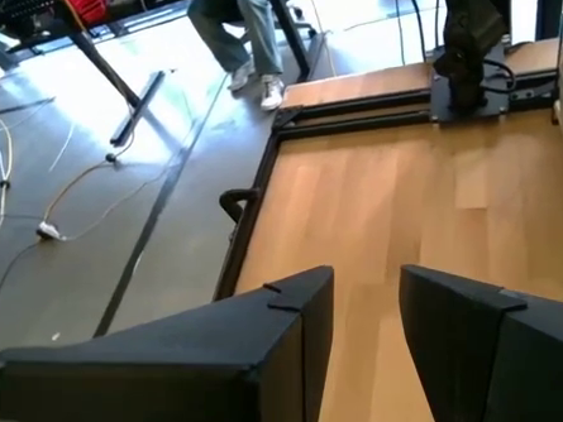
Query: Give the depth of pixel 265,84 relative to the camera. Answer in m.
Result: Approximately 2.13m
Query: Compare the depth of pixel 179,111 and pixel 192,168. Which is farther?
Result: Pixel 179,111
Query: Work out which of pixel 261,52 and pixel 134,76 is closer to the camera.
Result: Pixel 261,52
Query: In the actual world, pixel 192,168 is how far from pixel 134,76 (m)?
Result: Approximately 1.18m
